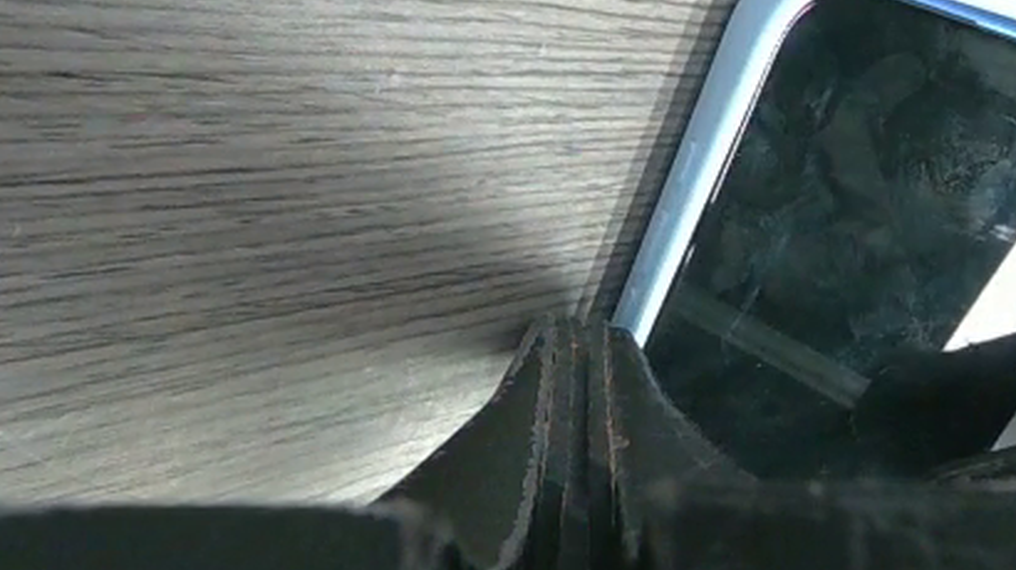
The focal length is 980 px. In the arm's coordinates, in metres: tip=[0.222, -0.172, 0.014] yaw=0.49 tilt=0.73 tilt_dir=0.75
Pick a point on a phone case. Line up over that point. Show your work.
Phone case: at (707, 149)
Where the gripper would land: (562, 320)
Offset right in the image ~ 0.021 m
Offset up in the image ~ 0.029 m
Image right, in the arm's axes = (cos(yaw), sin(yaw)) = (cos(0.49), sin(0.49)) = (0.882, 0.471)
Image up, in the arm's axes = (-sin(yaw), cos(yaw)) = (-0.471, 0.882)
Move = offset right * image right + offset up * image up = 0.021 * (0.882, 0.471) + 0.029 * (-0.471, 0.882) = (0.005, 0.035) m
Target = tip + move = (0.222, -0.172) + (0.005, 0.035) = (0.227, -0.137) m
Length of the move = sqrt(0.005**2 + 0.035**2) = 0.035 m
Lined up already (within 0.02 m)? 0.035 >= 0.02, so no
